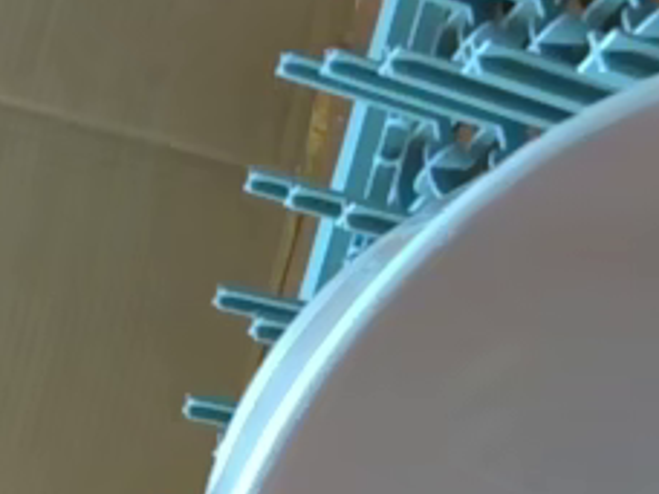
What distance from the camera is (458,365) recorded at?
11.3cm

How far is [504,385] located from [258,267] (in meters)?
0.488

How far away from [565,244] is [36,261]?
47.9 centimetres

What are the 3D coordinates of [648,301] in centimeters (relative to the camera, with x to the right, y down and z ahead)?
(3.7, 0.7, 12.0)

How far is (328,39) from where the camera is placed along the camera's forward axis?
0.598 metres

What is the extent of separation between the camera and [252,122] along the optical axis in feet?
1.923

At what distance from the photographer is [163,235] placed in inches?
22.56

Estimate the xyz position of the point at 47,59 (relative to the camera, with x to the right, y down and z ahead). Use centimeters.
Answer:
(-16.5, -11.0, 53.1)

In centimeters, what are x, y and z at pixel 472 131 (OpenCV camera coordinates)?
(6.3, -5.2, 44.1)

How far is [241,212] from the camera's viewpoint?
23.29 inches

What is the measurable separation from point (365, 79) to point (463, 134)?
9.4cm

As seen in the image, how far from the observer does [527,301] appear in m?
0.113

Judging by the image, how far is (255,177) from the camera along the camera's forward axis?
411mm

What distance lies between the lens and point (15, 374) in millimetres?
548

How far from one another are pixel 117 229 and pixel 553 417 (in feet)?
1.534

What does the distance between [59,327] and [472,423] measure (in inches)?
18.65

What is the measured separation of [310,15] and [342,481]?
1.673ft

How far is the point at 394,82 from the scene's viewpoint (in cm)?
36.7
